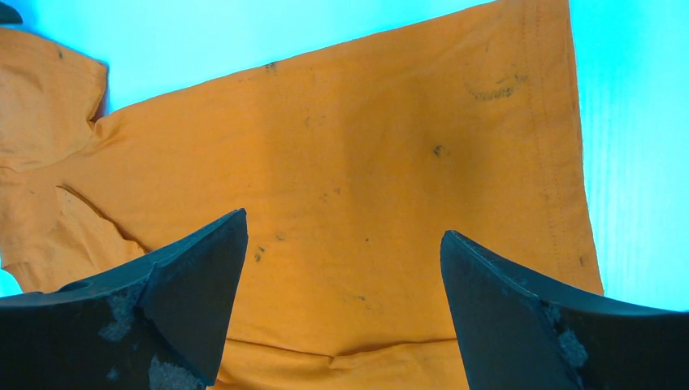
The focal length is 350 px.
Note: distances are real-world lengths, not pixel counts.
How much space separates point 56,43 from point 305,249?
1.040 feet

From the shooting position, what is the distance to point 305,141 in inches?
10.13

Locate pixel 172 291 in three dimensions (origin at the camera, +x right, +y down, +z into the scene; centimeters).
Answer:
(-4.4, 2.4, 8.9)

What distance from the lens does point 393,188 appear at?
0.785ft

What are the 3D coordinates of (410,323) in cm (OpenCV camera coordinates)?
(4.6, 9.2, 25.3)

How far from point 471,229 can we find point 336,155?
0.104 meters

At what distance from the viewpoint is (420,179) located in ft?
0.758

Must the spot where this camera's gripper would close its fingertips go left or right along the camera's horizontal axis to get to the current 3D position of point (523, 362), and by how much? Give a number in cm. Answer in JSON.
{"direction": "right", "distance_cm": 4.3}

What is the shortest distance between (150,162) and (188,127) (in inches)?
2.30

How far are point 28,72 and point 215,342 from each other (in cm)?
41.2

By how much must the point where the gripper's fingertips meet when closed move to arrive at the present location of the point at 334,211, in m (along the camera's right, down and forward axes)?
(-0.006, -0.006, 0.109)

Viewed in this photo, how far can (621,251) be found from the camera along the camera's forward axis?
19.7 cm

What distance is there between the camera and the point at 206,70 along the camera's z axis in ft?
0.913

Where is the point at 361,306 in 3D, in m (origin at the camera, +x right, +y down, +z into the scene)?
(0.011, 0.084, 0.266)

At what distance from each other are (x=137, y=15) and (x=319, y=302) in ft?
0.932

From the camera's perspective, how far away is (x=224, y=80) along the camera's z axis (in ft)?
0.897

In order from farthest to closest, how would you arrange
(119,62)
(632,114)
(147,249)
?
(147,249), (119,62), (632,114)

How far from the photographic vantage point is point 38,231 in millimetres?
404

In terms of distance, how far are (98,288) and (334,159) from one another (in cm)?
18.4

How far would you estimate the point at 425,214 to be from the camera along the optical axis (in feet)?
0.768

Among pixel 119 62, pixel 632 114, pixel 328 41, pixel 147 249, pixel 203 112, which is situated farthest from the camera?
pixel 147 249

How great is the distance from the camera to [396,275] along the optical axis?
250 millimetres

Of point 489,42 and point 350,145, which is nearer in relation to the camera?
point 489,42

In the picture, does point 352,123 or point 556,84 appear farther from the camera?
point 352,123

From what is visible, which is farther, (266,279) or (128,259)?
(128,259)

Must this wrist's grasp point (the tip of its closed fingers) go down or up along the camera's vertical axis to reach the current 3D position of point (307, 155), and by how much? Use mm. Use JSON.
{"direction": "up", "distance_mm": 47}

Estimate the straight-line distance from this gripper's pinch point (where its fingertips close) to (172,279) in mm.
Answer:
73
